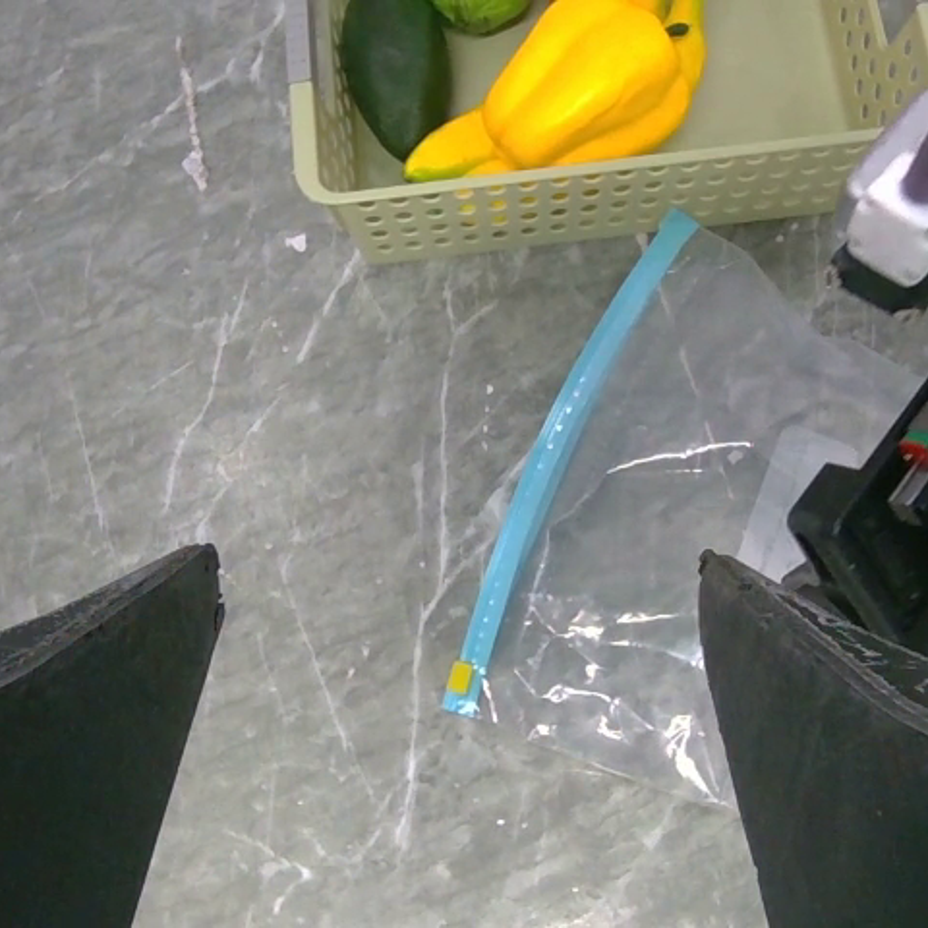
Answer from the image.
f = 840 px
[INFO] gripper advance needed to reach the basket located at (807, 82): 376 millimetres
[INFO] measured fingertip distance to the food located at (391, 43): 359 millimetres
[INFO] the basket located at (807, 82) offset left or right of the fingertips: right 178 millimetres
